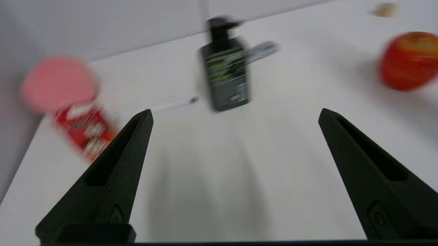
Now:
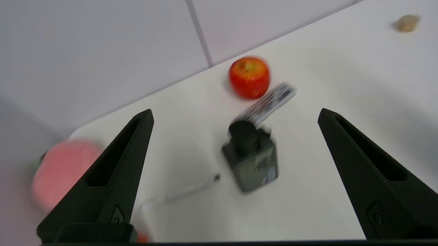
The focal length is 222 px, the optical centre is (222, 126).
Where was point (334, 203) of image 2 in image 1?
[297, 122]
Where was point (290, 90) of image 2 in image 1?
[274, 45]
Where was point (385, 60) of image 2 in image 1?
[363, 33]
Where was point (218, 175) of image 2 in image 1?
[195, 98]
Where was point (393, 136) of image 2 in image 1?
[359, 81]
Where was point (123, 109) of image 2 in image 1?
[120, 55]
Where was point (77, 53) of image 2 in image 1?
out of view
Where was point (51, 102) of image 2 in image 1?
[54, 29]
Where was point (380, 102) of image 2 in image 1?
[352, 59]
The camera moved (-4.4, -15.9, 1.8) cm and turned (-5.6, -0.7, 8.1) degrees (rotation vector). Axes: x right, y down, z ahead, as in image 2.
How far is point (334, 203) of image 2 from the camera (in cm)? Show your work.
In image 1: (297, 122)
Lens distortion: small
Corrected for the turn = (297, 122) rotated by (5.6, 0.7, -8.1) degrees = (298, 89)
Disparity in y = 89 - 203 = -114 px
Pixels from centre = 89 - 126 = -37 px
Depth = (focal length * move down - pixels from centre * move ahead) / disparity = (222 * (-15.9) - (-37) * 1.8) / (-114) = (-3529.8 - (-66.6)) / (-114) = -3463.2 / (-114) = 30.4 cm
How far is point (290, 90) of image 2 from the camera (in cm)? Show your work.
In image 1: (274, 45)
Lens distortion: small
Corrected for the turn = (274, 45) rotated by (5.6, 0.7, -8.1) degrees = (265, 12)
Disparity in y = 12 - 90 = -78 px
Pixels from centre = 12 - 126 = -114 px
Depth = (focal length * move down - pixels from centre * move ahead) / disparity = (222 * (-15.9) - (-114) * 1.8) / (-78) = (-3529.8 - (-205.2)) / (-78) = -3324.6 / (-78) = 42.6 cm
